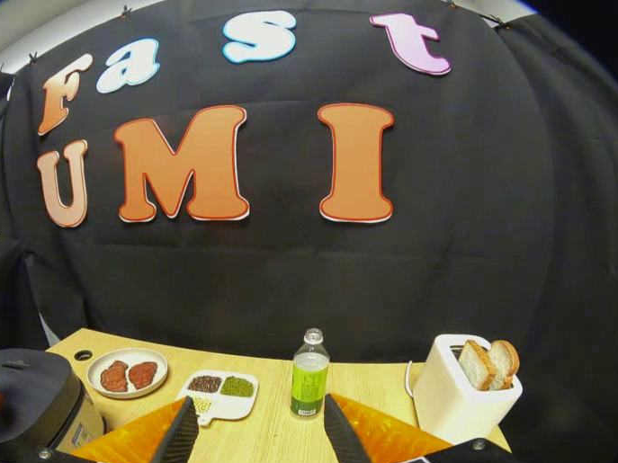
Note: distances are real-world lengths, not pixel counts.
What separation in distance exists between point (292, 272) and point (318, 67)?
1.825ft

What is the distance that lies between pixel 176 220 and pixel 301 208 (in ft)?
0.974

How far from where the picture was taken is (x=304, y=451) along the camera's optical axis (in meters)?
0.327

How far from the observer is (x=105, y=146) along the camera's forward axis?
0.602 meters

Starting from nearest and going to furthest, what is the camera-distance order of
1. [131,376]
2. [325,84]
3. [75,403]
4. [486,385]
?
[75,403], [486,385], [131,376], [325,84]

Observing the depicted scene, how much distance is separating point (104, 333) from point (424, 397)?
0.938 m

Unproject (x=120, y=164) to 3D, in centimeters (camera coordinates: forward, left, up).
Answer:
(61.0, 46.7, 21.6)

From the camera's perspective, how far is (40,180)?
61.6cm

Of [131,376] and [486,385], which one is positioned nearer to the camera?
[486,385]

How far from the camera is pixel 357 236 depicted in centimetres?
63.1

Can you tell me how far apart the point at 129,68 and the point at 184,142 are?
359 millimetres

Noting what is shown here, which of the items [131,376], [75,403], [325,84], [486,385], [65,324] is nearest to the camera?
[75,403]

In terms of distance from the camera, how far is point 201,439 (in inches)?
12.94

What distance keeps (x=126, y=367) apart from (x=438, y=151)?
3.009 ft

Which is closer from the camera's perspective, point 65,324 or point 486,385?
point 486,385

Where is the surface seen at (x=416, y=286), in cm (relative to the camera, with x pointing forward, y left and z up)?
(64.1, -25.9, -13.7)

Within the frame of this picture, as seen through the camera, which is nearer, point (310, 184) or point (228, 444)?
point (228, 444)

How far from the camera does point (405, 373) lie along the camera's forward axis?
22.52 inches

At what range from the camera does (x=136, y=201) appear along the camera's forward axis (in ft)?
2.055

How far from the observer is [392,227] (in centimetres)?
62.6

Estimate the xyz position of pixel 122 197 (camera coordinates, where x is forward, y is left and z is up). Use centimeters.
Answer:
(62.5, 46.8, 11.8)

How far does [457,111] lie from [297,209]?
49.5 cm

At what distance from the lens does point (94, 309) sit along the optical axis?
0.694 meters
